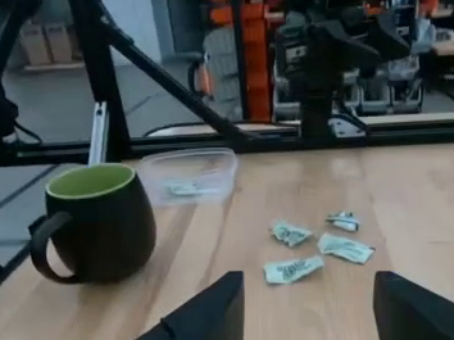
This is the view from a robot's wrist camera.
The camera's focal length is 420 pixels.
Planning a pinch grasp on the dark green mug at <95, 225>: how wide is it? I'd put it at 4 inches.
